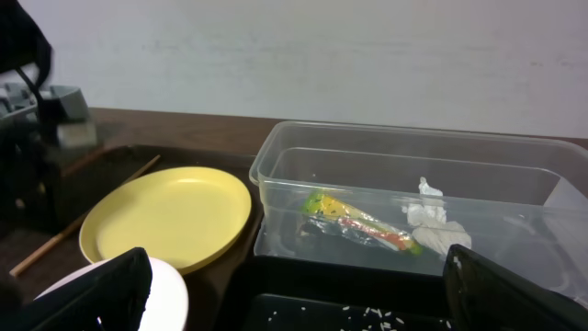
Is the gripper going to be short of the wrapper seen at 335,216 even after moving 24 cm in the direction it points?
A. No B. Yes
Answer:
A
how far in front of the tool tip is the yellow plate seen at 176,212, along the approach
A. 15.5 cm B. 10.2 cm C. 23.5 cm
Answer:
C
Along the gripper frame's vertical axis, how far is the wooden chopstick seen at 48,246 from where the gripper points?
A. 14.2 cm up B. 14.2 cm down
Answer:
B
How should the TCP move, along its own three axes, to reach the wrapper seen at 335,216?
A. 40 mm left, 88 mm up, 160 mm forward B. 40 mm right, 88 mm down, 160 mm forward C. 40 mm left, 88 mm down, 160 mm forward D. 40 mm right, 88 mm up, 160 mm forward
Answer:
B
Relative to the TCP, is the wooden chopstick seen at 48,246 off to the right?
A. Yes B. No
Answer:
B
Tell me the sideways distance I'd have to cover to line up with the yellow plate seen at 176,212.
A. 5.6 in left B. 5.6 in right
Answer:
A
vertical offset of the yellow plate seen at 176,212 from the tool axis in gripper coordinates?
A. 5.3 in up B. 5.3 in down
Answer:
B
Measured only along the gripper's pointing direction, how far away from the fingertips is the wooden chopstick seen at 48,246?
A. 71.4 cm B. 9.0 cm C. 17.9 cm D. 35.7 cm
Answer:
C
